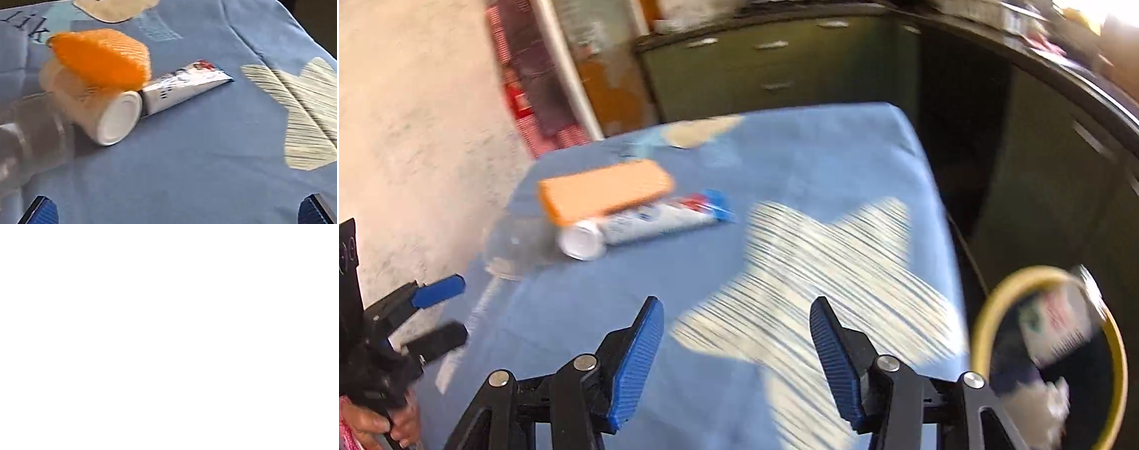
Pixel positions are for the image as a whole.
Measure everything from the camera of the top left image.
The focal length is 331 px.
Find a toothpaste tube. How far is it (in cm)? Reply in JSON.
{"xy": [156, 99], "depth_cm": 25.9}
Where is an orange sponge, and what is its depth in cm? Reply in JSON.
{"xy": [99, 56], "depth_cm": 20.1}
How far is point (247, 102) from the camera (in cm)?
31.2
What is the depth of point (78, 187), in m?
0.214
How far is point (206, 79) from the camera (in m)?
0.304
